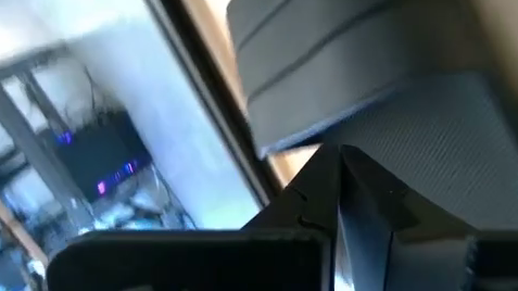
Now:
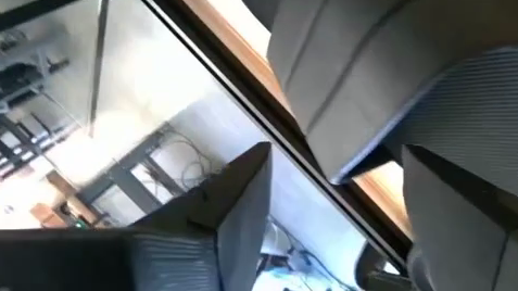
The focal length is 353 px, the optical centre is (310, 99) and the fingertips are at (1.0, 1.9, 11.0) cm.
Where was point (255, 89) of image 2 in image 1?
[192, 36]
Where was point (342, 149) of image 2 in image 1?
[284, 125]
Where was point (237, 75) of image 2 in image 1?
[176, 14]
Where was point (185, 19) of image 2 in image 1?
out of view
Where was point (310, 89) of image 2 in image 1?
[263, 56]
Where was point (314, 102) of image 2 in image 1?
[265, 74]
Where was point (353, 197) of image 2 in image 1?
[262, 171]
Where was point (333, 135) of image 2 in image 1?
[278, 110]
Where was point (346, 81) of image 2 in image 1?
[305, 61]
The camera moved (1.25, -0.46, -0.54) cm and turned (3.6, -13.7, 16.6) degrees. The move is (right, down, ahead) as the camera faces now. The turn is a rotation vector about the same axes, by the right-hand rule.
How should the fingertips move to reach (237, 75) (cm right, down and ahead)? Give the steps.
Same point in image 1: (176, 14)
Lens distortion: small
With the camera's turn undone = (176, 14) rotated by (-3.6, 13.7, -16.6) degrees = (252, 69)
Parallax in x = 252 - 237 = 15 px
Pixels from centre = 252 - 310 = -58 px
Depth = (focal length × move right - pixels from centre × move ahead) / parallax = (353 × 1.25 - (-58) × (-0.54)) / 15 = (441.25 - 31.32) / 15 = 409.93 / 15 = 27.3 cm
Right of the camera = (x - centre x) × depth / focal length = (237 - 310) × 27.3 / 353 = -5.6 cm
Down from the camera = (y - centre y) × depth / focal length = (75 - 99) × 27.3 / 353 = -1.9 cm
Offset = (right, down, depth) - fingertips = (-5.6, -1.9, 27.3) - (1.0, 1.9, 11.0) = (-6.6, -3.8, 16.3) cm
If I closed now, would that point be between the fingertips? no
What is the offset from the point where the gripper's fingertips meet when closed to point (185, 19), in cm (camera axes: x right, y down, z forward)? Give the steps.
Same point in image 1: out of view, so can't triangulate
Estimated depth ≈ 27.1 cm
Right of the camera ≈ -9.7 cm
Down from the camera ≈ -6.3 cm
Offset = (right, down, depth) - fingertips = (-9.7, -6.3, 27.1) - (1.0, 1.9, 11.0) = (-10.7, -8.2, 16.1) cm
If I closed now, would that point be between the fingertips? no
